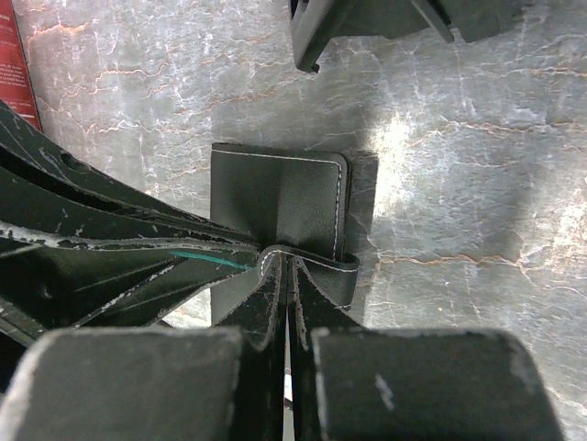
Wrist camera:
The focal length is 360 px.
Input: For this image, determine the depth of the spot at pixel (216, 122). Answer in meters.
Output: 0.189 m
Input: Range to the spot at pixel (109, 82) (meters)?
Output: 0.231 m
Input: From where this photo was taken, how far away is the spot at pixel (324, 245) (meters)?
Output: 0.149 m
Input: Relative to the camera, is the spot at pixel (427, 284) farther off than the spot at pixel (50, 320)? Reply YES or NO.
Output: YES
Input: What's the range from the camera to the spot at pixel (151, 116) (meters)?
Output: 0.215 m
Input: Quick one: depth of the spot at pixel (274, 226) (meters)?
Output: 0.162 m
